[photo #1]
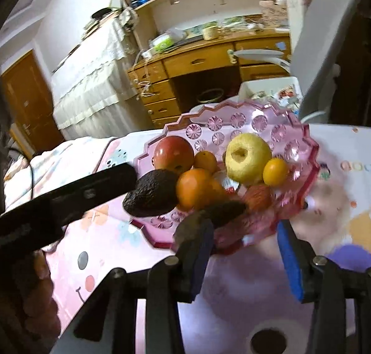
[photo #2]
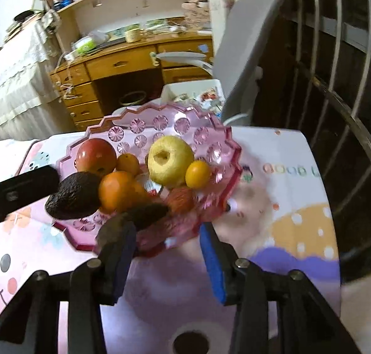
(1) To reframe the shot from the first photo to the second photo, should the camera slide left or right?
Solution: right
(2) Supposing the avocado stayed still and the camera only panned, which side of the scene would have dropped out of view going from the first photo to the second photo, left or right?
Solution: left
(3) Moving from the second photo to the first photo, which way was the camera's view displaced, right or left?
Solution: left
